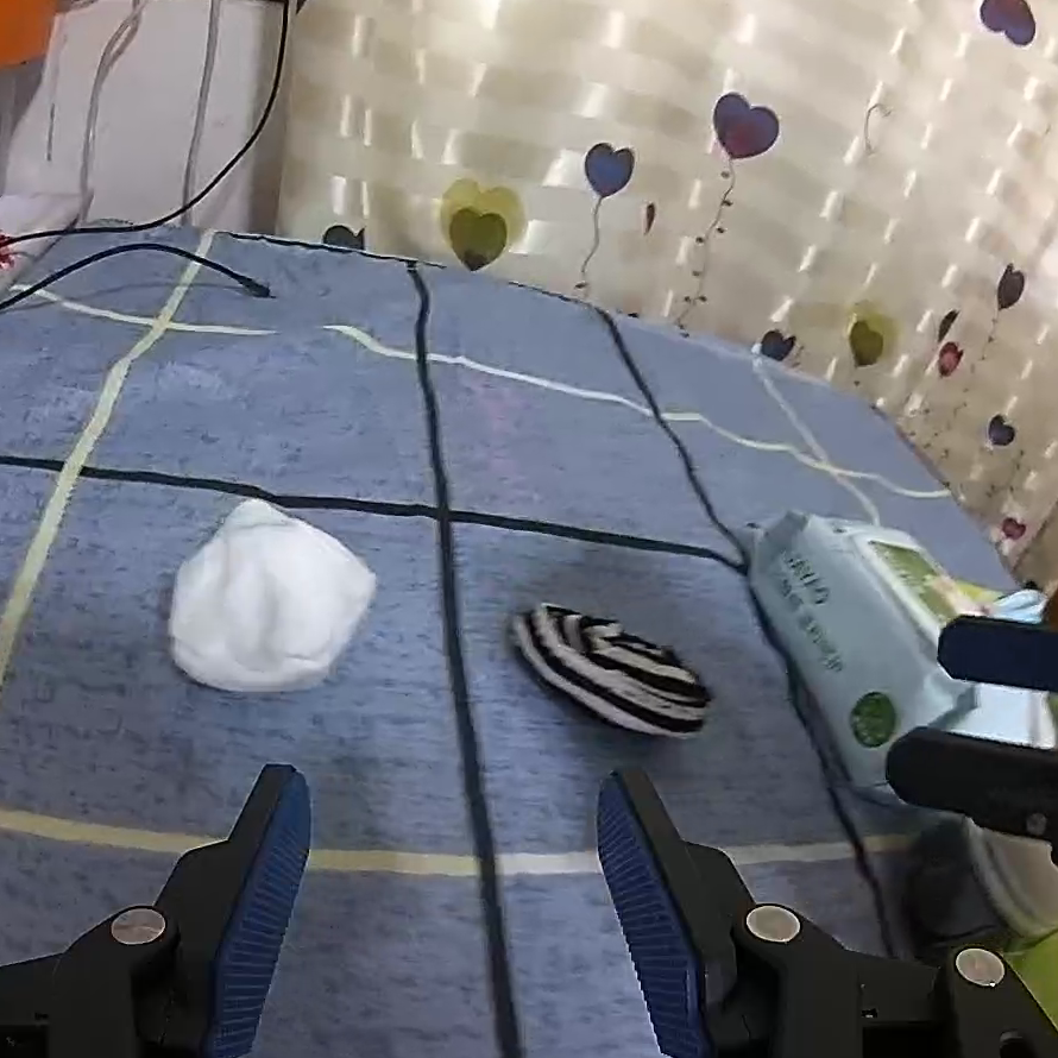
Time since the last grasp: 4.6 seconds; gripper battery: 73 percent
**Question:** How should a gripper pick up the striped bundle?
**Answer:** Gently pinch it across its narrower sides.

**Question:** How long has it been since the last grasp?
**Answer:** It has been 4.6 seconds since the last grasp.

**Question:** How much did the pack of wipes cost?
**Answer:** The photo doesn't show a price, so I can't tell what it cost.

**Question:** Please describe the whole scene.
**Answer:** A blue surface crossed by dark and pale lines holds a bundled white cloth, a black-and-white striped bundle and a pale blue packet on the right. Black gripper fingers with blue pads reach in from the bottom, and more dark gripper parts show at the right edge. Behind the surface hangs a cream curtain or covering printed with heart-shaped balloons, and black cables lie at the upper left.

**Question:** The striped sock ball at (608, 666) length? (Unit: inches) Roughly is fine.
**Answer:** Approximately 3 inches.

